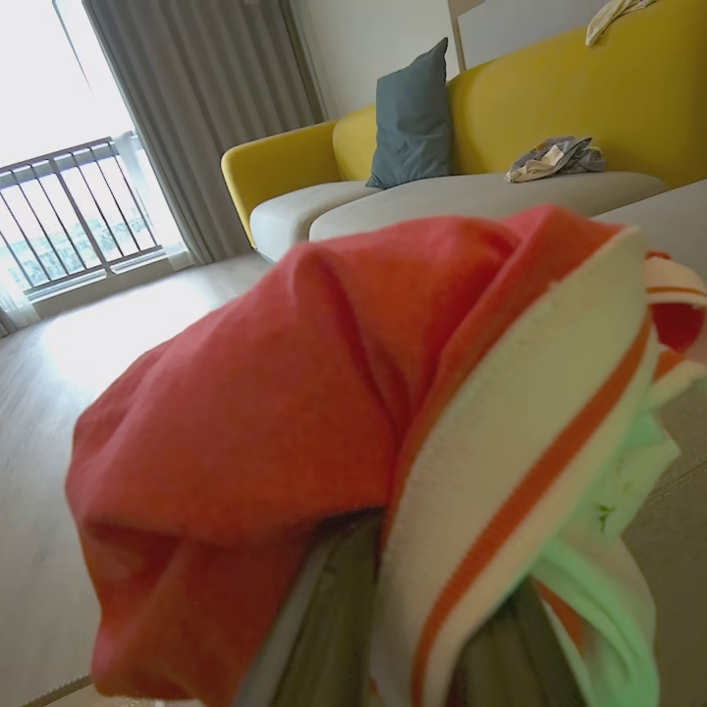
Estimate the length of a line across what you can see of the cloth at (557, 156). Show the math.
Actual size ≈ 18.7 cm
Opposite edges: (513, 163), (599, 151)
Apparent size = sqrt((599 - 513)^2 + (163 - 151)^2) = 87 px
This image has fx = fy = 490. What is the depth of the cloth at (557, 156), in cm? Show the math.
Depth = focal length * actual size / apparent size = 490 * 18.7 / 87 = 105.3 cm
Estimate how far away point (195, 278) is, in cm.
292.9
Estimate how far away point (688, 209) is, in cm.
67.6
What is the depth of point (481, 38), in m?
1.698
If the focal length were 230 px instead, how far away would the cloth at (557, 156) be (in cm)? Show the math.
Depth = focal length * actual size / apparent size = 230 * 18.7 / 87 = 49.4 cm
